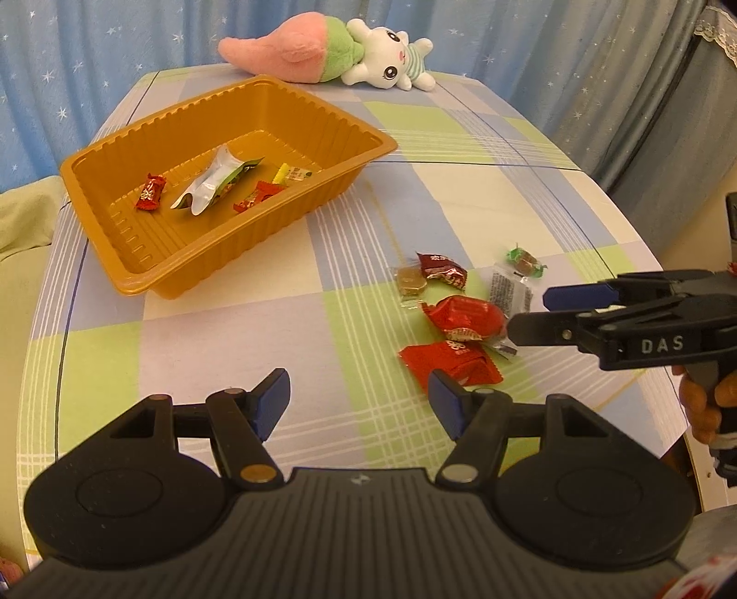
For this image, determine the depth of pixel 280,101. In mm, please. 356 millimeters
distance camera pixel 344,296
In mm, please. 274 millimeters
Tell me how far into the scene pixel 108,79 sits, measured from the camera. In mm, please. 514 millimeters
I want to know how far pixel 428,221 is from the camera. In mm, please. 346 millimeters
